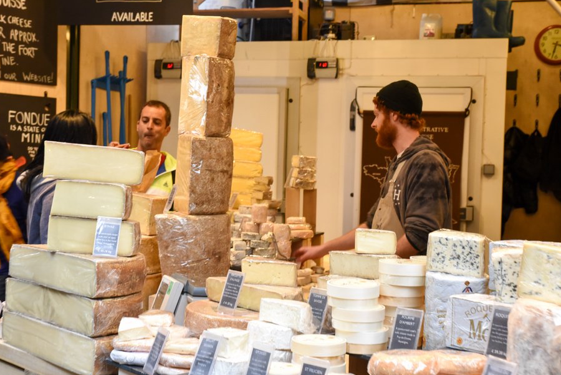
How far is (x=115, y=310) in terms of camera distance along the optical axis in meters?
2.20

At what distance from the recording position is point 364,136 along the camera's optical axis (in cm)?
677

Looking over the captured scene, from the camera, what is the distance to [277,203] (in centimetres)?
477

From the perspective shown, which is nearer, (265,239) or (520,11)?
(265,239)

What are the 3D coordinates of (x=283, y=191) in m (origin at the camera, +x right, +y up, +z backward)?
(0.03, -0.04, -6.98)

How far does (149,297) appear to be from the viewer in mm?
2702

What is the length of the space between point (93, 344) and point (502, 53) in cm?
529

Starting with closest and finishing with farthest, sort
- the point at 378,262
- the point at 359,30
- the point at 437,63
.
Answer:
the point at 378,262 < the point at 437,63 < the point at 359,30

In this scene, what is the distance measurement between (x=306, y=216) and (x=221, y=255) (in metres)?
2.07

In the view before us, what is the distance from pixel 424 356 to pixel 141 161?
4.03 ft

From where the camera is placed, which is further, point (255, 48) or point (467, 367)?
point (255, 48)

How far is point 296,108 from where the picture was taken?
699 centimetres

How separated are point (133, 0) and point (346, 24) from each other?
8.15 feet

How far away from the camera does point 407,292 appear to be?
81.1 inches

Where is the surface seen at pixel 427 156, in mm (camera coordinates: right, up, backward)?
(671, 139, -3214)

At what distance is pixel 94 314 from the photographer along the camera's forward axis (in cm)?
215

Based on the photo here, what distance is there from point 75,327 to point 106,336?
103mm

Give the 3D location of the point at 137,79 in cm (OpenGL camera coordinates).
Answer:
(-150, 113, -733)

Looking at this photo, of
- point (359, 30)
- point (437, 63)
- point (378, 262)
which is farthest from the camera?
point (359, 30)

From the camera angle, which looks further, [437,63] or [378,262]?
[437,63]

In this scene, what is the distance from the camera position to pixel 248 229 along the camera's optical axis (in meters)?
3.77

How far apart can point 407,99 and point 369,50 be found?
3452 mm

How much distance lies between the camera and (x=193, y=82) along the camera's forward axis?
2994mm
